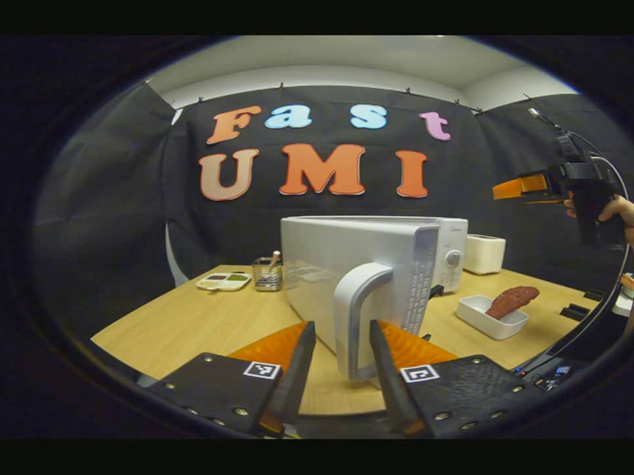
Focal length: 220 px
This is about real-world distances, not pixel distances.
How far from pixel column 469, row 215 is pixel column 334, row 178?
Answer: 786 mm.
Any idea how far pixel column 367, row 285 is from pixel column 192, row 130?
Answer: 1329 mm.
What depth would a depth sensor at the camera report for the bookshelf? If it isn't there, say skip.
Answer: skip
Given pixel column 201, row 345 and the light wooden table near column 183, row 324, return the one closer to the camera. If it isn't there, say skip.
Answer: Pixel column 201, row 345.
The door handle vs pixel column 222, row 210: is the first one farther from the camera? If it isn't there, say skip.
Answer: No.
